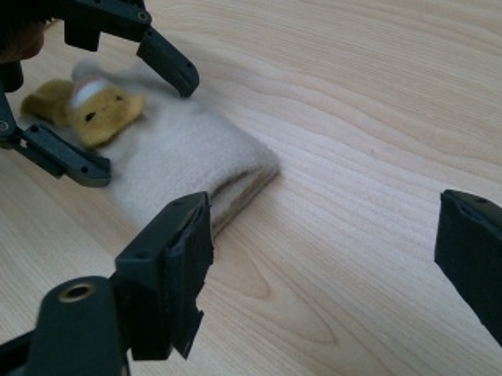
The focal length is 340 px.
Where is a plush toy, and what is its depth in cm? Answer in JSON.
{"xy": [90, 105], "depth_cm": 17.7}
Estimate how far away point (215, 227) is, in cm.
19.0
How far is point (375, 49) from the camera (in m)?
0.253
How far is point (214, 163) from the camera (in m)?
0.173
